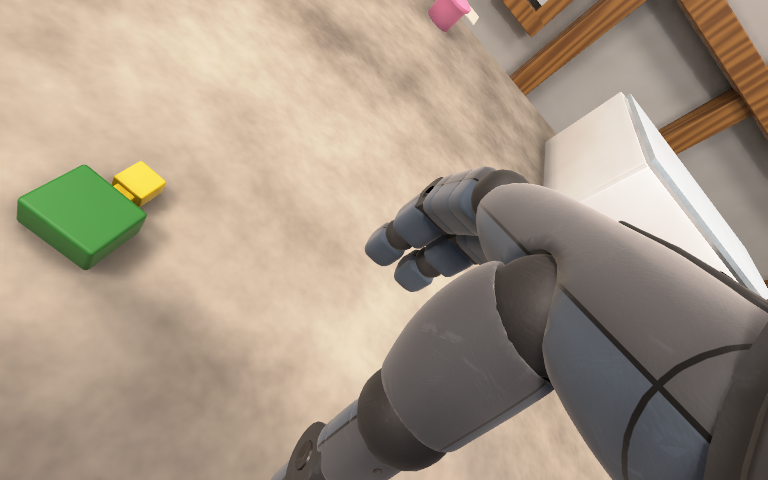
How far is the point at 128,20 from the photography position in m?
0.399

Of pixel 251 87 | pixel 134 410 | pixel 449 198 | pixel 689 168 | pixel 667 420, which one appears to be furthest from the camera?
pixel 689 168

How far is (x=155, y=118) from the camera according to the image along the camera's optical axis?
0.369 meters

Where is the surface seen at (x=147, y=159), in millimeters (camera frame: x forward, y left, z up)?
(346, 208, 71)

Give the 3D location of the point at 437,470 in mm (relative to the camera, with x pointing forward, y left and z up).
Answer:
(396, -54, -232)

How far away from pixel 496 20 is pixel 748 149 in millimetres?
1277

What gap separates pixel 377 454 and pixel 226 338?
27.1 cm

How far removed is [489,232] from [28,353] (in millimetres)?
293

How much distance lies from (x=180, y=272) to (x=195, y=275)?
12mm

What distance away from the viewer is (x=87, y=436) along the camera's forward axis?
0.242 metres

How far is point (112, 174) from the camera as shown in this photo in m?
0.321

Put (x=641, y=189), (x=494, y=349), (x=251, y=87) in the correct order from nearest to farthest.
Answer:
1. (x=494, y=349)
2. (x=251, y=87)
3. (x=641, y=189)

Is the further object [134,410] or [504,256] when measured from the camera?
[134,410]

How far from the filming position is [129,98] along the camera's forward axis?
36.1cm

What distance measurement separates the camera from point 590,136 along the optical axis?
3.138ft

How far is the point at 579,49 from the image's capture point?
165.4 centimetres

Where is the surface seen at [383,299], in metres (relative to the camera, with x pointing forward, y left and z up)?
(0.453, 0.001, -0.068)

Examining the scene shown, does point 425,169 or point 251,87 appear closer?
point 251,87

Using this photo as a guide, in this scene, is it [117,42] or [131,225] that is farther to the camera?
[117,42]

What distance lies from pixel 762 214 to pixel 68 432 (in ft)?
8.725

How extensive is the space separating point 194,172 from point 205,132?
0.176ft

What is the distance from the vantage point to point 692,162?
1883 millimetres

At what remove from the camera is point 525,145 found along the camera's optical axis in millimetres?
1027
